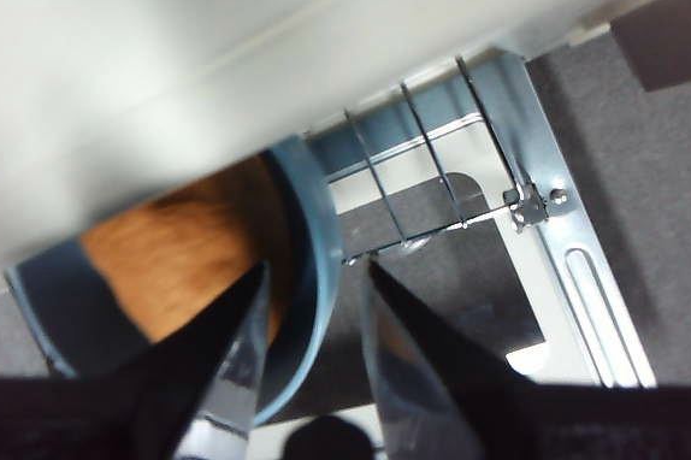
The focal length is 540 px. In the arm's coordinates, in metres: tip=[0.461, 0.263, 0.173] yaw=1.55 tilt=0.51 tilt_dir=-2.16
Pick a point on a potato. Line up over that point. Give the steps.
Potato: at (187, 257)
Spot straight below the gripper: (449, 194)
Error right in the picture ≈ -0.047 m
Error up in the picture ≈ -0.003 m
Picture right, in the arm's axes = (cos(yaw), sin(yaw)) = (cos(1.55), sin(1.55)) = (0.021, 1.000)
Picture up, in the arm's axes = (-sin(yaw), cos(yaw)) = (-1.000, 0.021)
Move = error right × picture right + error up × picture up = -0.047 × (0.021, 1.000) + (-0.003) × (-1.000, 0.021) = (0.002, -0.047) m
Goal = tip + move = (0.461, 0.263) + (0.002, -0.047) = (0.463, 0.216) m
Distance to move = √(0.002² + (-0.047)²) = 0.047 m
Lined up already (within 0.02 m)? 0.047 ≥ 0.02, so no
